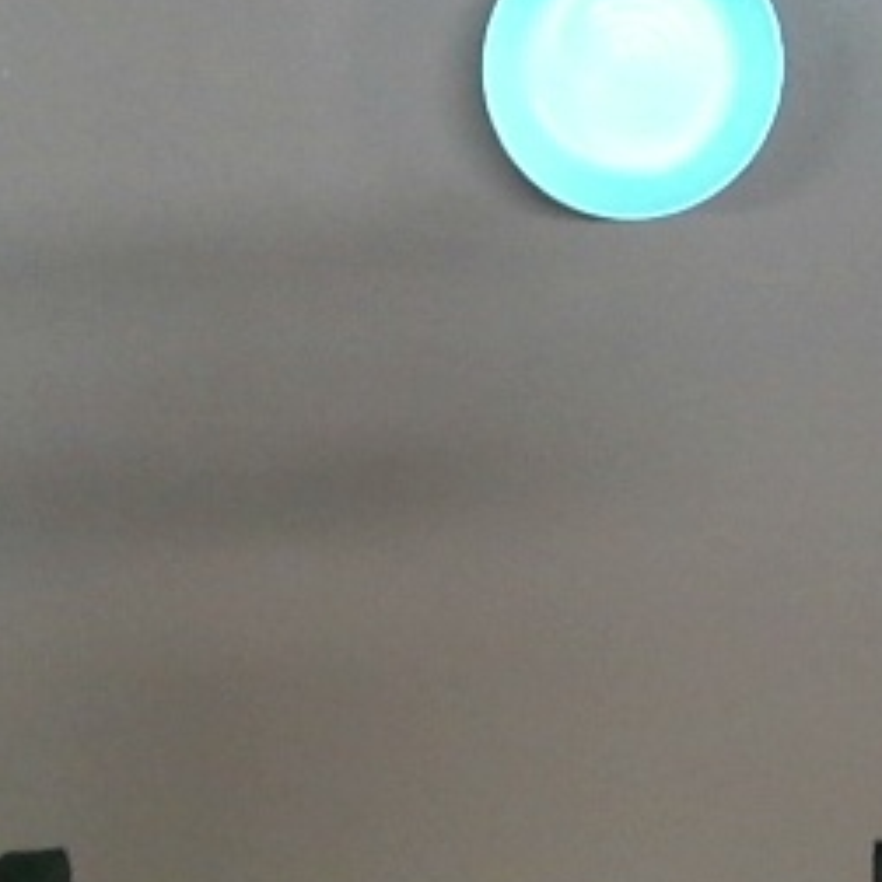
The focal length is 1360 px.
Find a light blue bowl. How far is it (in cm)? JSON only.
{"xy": [631, 33], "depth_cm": 56.8}
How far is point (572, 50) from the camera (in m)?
0.570
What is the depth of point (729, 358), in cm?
61.0
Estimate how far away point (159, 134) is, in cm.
59.2
